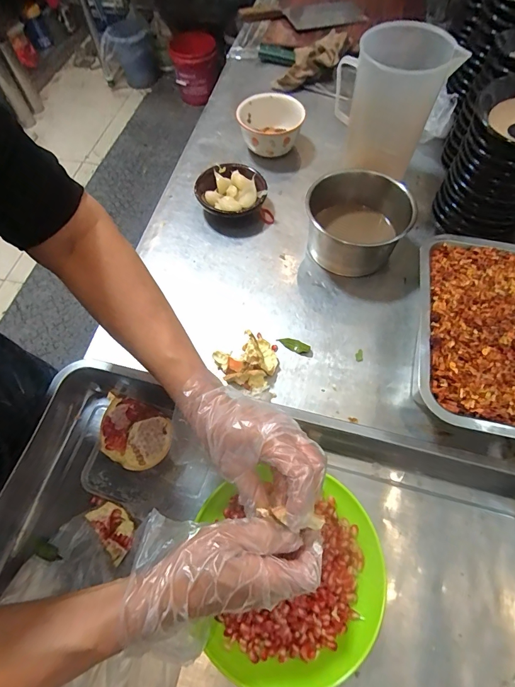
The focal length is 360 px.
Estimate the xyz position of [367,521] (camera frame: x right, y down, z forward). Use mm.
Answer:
(116, 186, 375)

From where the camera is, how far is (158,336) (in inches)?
13.12

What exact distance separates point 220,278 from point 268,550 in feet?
1.306

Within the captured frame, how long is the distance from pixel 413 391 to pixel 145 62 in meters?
2.388

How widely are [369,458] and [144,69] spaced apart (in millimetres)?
2446

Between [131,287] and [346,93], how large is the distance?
721 mm

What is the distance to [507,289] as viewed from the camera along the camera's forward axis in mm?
428

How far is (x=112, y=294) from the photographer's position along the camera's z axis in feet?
1.073

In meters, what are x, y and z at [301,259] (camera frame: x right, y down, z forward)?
(0.072, -0.137, 0.583)

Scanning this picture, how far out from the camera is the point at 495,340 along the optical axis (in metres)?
0.389

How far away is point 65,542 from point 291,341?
1.167 feet

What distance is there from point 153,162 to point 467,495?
78.32 inches

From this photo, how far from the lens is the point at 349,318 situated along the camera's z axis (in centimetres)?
52.3

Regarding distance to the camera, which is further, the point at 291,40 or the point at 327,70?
the point at 291,40

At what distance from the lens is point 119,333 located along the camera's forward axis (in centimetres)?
33.9

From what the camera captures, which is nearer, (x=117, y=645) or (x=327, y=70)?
(x=117, y=645)

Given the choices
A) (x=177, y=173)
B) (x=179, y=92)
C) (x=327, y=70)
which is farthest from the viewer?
(x=179, y=92)

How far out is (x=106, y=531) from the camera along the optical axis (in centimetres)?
36.9

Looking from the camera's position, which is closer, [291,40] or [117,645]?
[117,645]

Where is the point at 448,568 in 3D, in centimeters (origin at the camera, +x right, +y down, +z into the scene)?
(19.9, 23.4, 37.3)

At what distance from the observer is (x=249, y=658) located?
0.327 metres

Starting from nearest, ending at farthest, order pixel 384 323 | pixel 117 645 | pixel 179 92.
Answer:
pixel 117 645 < pixel 384 323 < pixel 179 92

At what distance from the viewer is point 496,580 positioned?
36.7 cm
